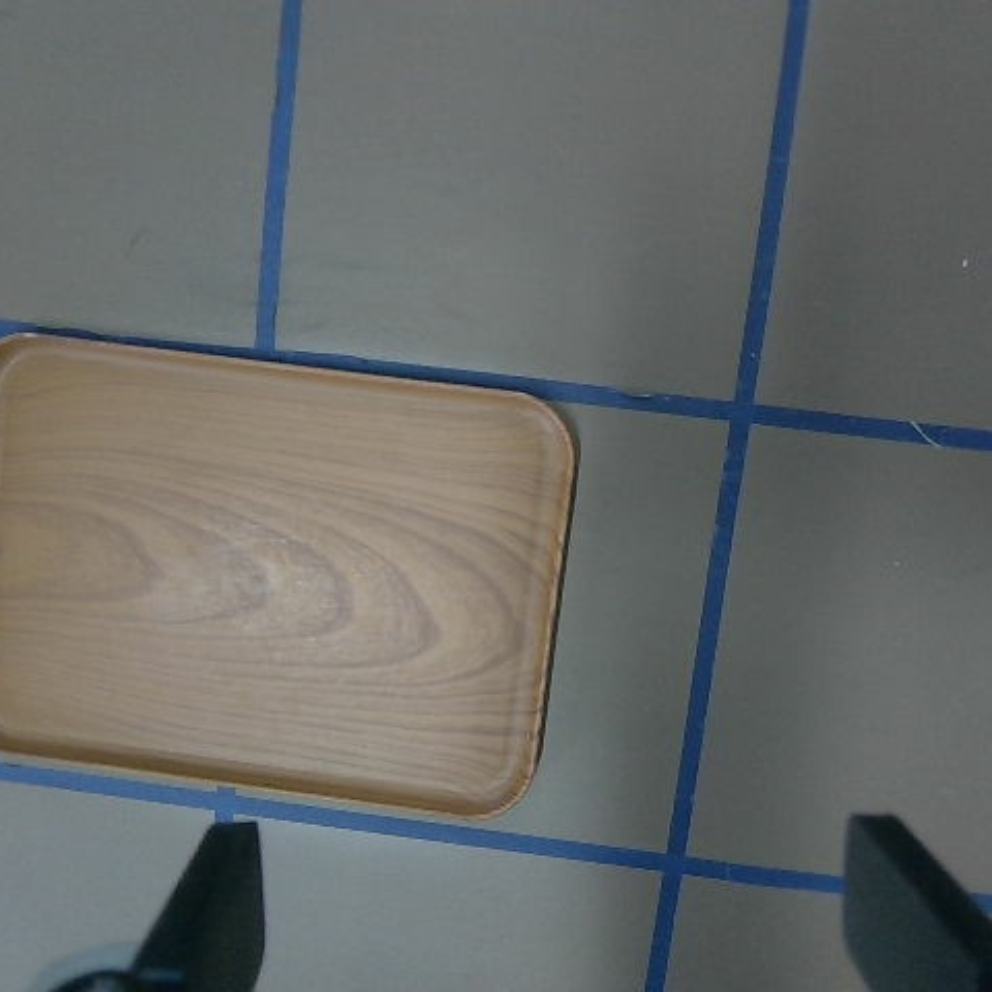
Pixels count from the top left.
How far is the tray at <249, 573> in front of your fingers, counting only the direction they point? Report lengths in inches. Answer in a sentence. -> The approach depth from the fingertips to the tray at <249, 573> is about 13 in.
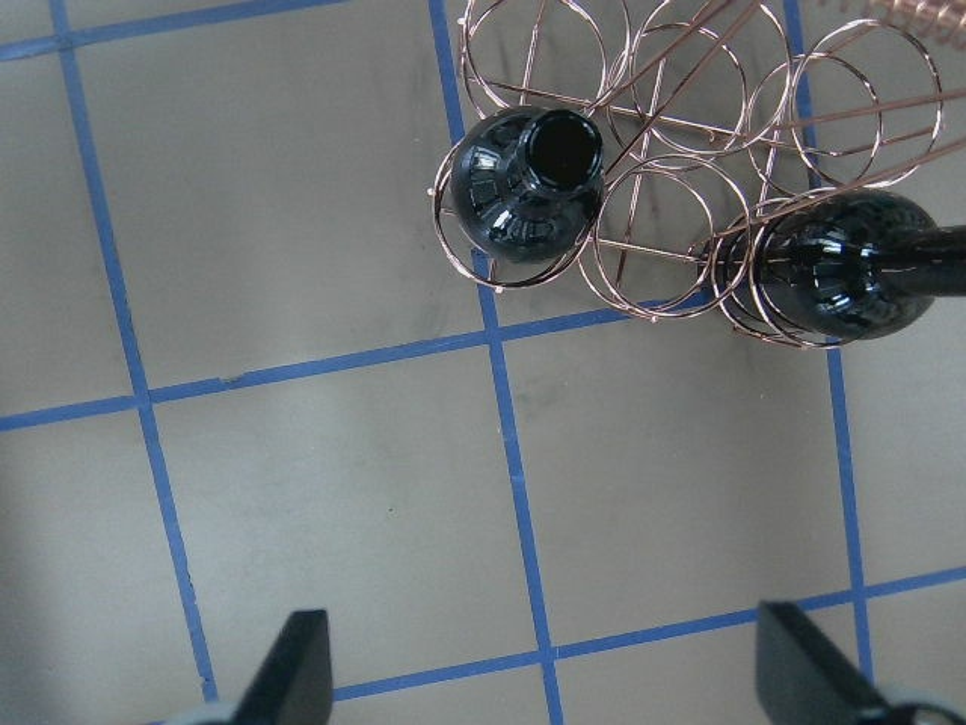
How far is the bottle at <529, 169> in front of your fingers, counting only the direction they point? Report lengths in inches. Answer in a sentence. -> The approach depth from the fingertips to the bottle at <529, 169> is about 3 in.
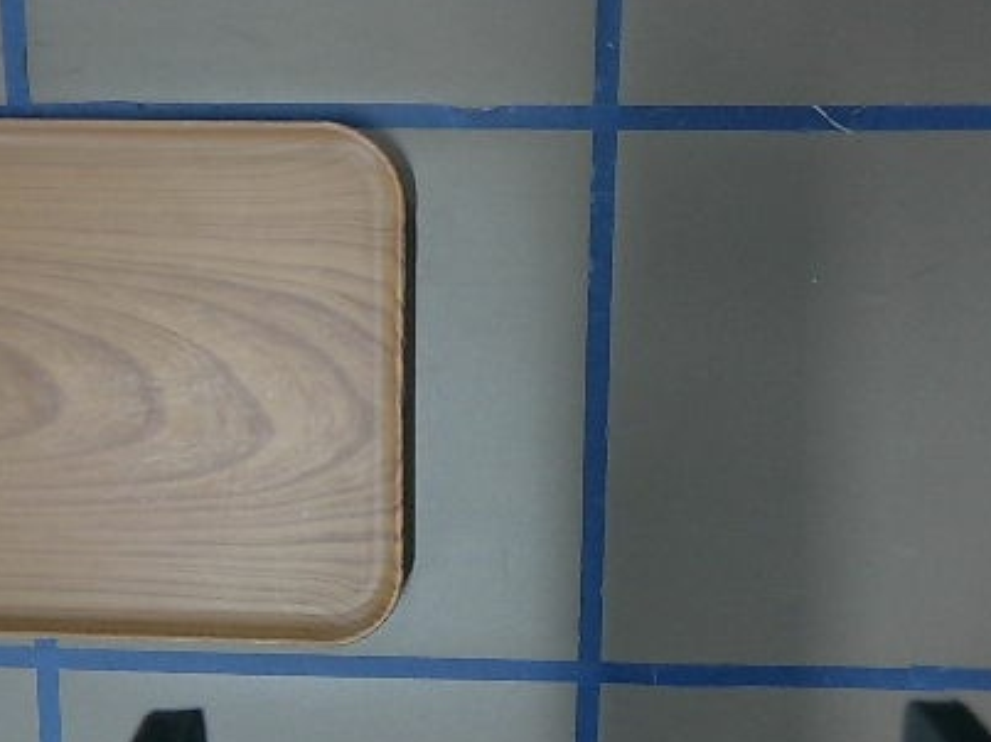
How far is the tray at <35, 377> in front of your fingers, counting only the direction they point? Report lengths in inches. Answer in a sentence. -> The approach depth from the fingertips to the tray at <35, 377> is about 13 in.
